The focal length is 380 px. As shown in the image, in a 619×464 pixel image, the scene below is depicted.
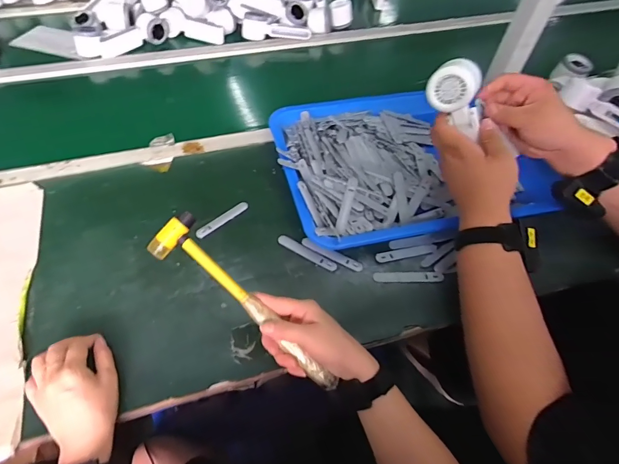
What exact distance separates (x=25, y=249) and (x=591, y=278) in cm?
83.2

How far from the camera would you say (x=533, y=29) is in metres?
0.724

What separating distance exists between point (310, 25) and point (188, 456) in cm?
99.3

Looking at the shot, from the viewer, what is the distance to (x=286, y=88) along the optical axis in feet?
3.418

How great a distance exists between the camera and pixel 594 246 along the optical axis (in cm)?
59.9

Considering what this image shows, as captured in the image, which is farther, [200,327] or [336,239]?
[336,239]

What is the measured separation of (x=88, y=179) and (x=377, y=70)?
1549 mm

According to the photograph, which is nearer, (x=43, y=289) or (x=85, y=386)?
(x=85, y=386)

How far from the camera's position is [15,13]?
3.259 feet

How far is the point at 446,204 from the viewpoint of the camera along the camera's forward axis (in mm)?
642

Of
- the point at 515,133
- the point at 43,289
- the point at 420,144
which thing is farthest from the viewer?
the point at 420,144

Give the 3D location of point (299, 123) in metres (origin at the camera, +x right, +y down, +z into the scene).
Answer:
(-0.020, -0.196, 0.694)

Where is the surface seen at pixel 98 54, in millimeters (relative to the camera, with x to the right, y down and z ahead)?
(-493, -415, 846)

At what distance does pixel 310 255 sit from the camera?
0.565 metres

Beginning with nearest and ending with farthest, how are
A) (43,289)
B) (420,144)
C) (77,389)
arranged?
(77,389) < (43,289) < (420,144)

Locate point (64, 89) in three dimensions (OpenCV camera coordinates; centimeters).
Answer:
(-59.0, -34.2, 86.1)

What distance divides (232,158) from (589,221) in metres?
0.542

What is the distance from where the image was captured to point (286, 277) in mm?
538

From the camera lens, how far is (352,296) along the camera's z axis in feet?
1.767

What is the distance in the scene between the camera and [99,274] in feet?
1.665

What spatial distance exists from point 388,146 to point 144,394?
1.795ft

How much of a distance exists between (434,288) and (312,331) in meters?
0.215

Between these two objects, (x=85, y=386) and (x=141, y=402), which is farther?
(x=141, y=402)
